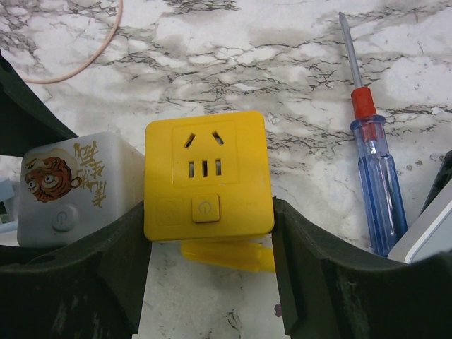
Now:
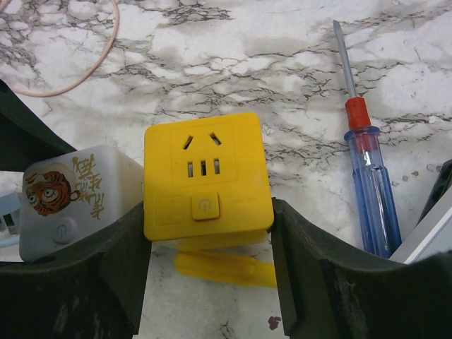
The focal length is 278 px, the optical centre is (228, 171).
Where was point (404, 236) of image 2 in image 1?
[410, 223]
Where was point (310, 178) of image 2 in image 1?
[315, 166]
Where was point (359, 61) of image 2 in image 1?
[364, 53]
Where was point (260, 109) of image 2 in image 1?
[265, 98]
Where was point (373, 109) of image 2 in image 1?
[377, 100]
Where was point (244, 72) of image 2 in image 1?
[249, 62]
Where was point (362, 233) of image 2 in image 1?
[368, 221]
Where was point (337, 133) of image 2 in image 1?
[343, 122]
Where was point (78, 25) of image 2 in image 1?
[79, 12]
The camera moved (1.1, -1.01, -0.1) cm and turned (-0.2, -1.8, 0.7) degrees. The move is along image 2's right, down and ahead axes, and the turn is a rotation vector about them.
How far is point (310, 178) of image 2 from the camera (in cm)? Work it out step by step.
Match in image 1: (315, 166)
Lens distortion: small
With the camera's turn undone = (315, 166) rotated by (0.2, 1.8, -0.7) degrees = (325, 164)
Parallax in x = 325 - 310 = 15 px
Pixels from centre = 325 - 228 = 97 px
Depth = (focal length · move right - pixels from centre · move ahead) / parallax = (278 · 1.1 - 97 · (-0.1)) / 15 = (305.8 - (-9.7)) / 15 = 315.5 / 15 = 21.0 cm
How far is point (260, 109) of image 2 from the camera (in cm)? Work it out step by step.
Match in image 1: (265, 98)
Lens distortion: small
With the camera's turn undone = (265, 98) rotated by (0.2, 1.8, -0.7) degrees = (273, 96)
Parallax in x = 273 - 260 = 13 px
Pixels from centre = 273 - 228 = 45 px
Depth = (focal length · move right - pixels from centre · move ahead) / parallax = (278 · 1.1 - 45 · (-0.1)) / 13 = (305.8 - (-4.5)) / 13 = 310.3 / 13 = 23.9 cm
